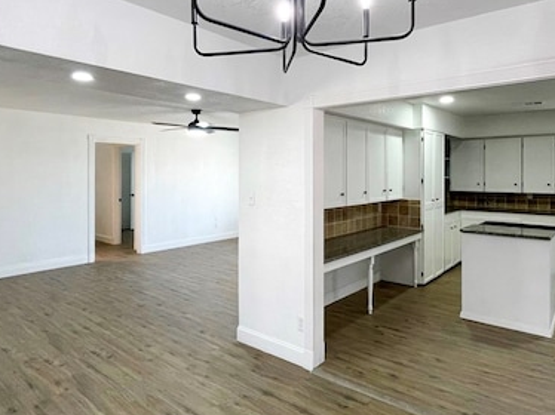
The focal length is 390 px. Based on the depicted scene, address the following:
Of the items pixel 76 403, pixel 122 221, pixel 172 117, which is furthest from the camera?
pixel 122 221

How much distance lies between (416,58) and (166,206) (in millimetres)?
6549

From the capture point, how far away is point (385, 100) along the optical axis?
9.05 ft

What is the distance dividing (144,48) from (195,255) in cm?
567

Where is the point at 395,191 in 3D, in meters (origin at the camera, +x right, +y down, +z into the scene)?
(1.67, -0.24, 5.36)

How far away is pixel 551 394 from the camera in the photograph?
9.32 feet

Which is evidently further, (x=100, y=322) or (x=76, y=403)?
(x=100, y=322)

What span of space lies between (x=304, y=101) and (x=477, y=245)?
8.28 ft

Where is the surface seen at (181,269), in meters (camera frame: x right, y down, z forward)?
(-1.55, 0.97, 6.65)

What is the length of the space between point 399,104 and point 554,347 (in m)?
3.12

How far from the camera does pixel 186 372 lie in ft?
10.7

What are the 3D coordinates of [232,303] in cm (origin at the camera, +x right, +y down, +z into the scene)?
(-53, 114, 493)

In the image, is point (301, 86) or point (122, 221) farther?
point (122, 221)

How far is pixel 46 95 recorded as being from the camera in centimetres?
490

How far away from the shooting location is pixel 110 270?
6595mm

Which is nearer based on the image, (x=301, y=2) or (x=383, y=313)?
(x=301, y=2)

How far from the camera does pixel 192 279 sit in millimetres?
6043

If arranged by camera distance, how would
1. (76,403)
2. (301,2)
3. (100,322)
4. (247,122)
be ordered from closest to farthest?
1. (301,2)
2. (76,403)
3. (247,122)
4. (100,322)

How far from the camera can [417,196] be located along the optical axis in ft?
17.9

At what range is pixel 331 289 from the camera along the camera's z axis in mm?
4898

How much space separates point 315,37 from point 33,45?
1.75 metres

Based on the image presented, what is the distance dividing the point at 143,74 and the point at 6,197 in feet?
16.7

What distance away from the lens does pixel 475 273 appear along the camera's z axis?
416 centimetres
